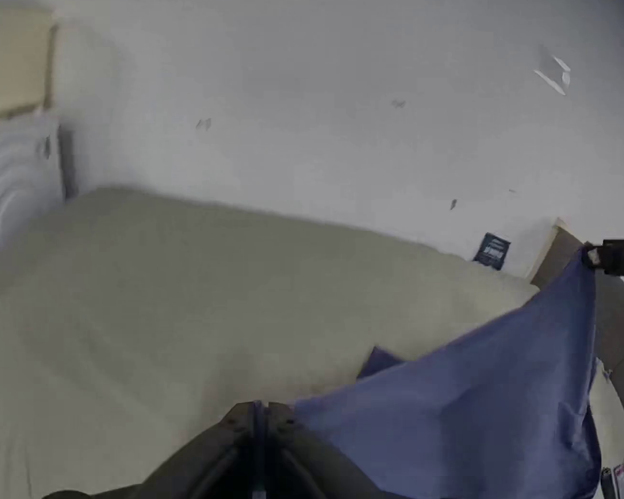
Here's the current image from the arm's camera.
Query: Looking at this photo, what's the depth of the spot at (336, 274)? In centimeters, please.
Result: 64.5 cm
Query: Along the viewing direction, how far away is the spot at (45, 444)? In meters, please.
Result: 0.145 m
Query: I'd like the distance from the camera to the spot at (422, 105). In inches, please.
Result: 33.2 in
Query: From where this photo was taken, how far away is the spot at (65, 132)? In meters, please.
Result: 0.782 m
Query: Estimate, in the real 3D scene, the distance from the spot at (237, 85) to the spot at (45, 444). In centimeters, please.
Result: 102.6 cm
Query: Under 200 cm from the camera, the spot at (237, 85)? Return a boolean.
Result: true
